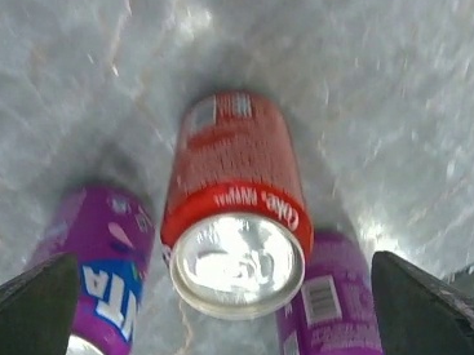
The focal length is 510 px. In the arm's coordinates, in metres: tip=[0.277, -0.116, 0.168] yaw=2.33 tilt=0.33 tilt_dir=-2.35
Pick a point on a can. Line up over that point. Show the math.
Can: at (238, 231)
Going straight down, the gripper lands at: (225, 140)
Offset right in the picture ≈ 0.005 m
Offset up in the picture ≈ -0.019 m
Picture right, in the arm's axes = (cos(yaw), sin(yaw)) = (cos(2.33), sin(2.33)) = (-0.688, 0.725)
Picture up, in the arm's axes = (-sin(yaw), cos(yaw)) = (-0.725, -0.688)
Move = offset right · picture right + offset up · picture up = 0.005 · (-0.688, 0.725) + (-0.019) · (-0.725, -0.688) = (0.010, 0.017) m
Goal = tip + move = (0.277, -0.116) + (0.010, 0.017) = (0.287, -0.099) m
Distance to move = √(0.010² + 0.017²) = 0.01972 m
Lined up before moving (within 0.02 m)? 0.01972 < 0.02, so yes
